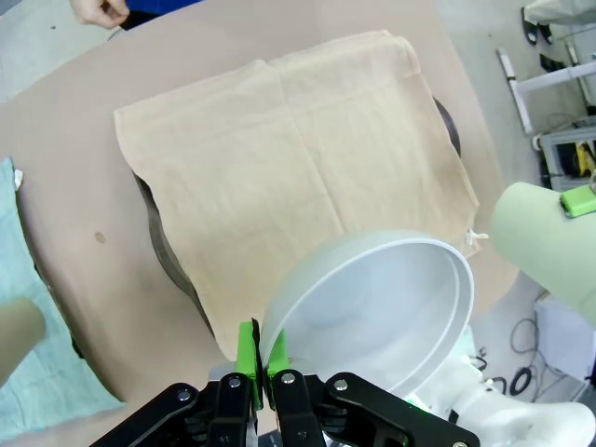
Measure the tilted white bowl at 381,311 to the beige mat at 288,158, straight line.
A) 28.4 centimetres
B) 159.0 centimetres
C) 50.4 centimetres
D) 89.5 centimetres
Answer: A)
How much distance lies between pixel 155,45 and pixel 378,291, point to point?
A) 27.7 centimetres
B) 40.5 centimetres
Answer: B)
What is the distance between the camera and the beige mat at 288,158?
A) 106.9 centimetres
B) 41.2 centimetres
C) 172.1 centimetres
D) 66.3 centimetres
Answer: B)
how far apart pixel 225,386 and pixel 501,104
A) 96.9 centimetres
B) 411.5 centimetres
C) 848.3 centimetres
D) 199.7 centimetres
Answer: D)
farther from camera: the tilted white bowl at 381,311 or pixel 225,386?
A) the tilted white bowl at 381,311
B) pixel 225,386
Answer: A)
is the camera less than 300 centimetres away from pixel 501,104
A) No
B) Yes
Answer: B)
Please tell me the depth of pixel 301,242 as seen from the camera.
A) 21.4 centimetres
B) 82.7 centimetres
C) 42.1 centimetres
D) 162.4 centimetres
Answer: C)
